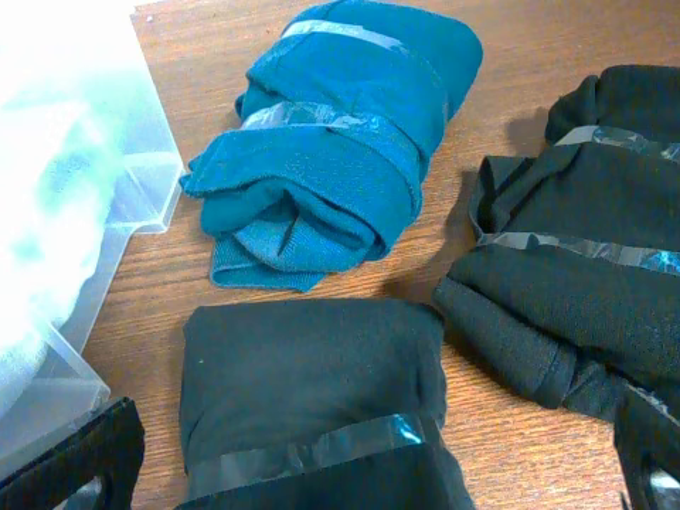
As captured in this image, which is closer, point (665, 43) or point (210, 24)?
point (665, 43)

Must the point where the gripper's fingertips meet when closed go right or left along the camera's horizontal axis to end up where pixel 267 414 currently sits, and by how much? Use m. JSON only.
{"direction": "left", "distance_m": 0.031}

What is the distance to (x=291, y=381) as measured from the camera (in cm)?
18.2

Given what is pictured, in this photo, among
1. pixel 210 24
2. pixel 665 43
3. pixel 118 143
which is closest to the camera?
pixel 118 143

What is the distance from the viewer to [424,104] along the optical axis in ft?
0.845

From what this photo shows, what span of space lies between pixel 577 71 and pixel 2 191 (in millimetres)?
378

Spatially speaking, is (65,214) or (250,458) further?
(65,214)

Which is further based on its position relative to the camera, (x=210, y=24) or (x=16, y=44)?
(x=210, y=24)

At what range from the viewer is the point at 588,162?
23.4 cm

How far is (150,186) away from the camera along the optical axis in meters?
0.285

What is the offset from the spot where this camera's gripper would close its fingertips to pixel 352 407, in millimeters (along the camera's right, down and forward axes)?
(1, 23, 79)

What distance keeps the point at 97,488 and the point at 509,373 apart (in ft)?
0.516

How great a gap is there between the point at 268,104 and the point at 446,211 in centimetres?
12.3

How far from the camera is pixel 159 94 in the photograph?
401 millimetres

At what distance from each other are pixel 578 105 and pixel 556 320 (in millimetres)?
150

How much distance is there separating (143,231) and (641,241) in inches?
10.87

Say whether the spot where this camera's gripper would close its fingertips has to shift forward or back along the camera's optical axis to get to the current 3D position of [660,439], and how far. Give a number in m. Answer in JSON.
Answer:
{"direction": "back", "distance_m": 0.025}

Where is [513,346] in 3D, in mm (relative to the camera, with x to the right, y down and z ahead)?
(71, 38, 186)

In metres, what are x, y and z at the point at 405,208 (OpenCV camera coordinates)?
(0.035, -0.024, 0.238)

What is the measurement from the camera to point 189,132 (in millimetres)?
360

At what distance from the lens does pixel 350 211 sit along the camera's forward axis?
0.218 meters

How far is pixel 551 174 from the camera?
0.798 feet

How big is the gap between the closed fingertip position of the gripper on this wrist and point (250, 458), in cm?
9.3

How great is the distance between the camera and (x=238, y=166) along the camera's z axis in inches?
9.15

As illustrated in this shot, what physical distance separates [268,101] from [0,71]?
12.9 centimetres

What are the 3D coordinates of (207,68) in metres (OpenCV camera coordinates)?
(-0.119, -0.168, 0.418)

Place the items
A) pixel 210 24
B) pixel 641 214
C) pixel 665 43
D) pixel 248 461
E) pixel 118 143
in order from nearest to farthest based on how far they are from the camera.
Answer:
pixel 248 461 < pixel 641 214 < pixel 118 143 < pixel 665 43 < pixel 210 24
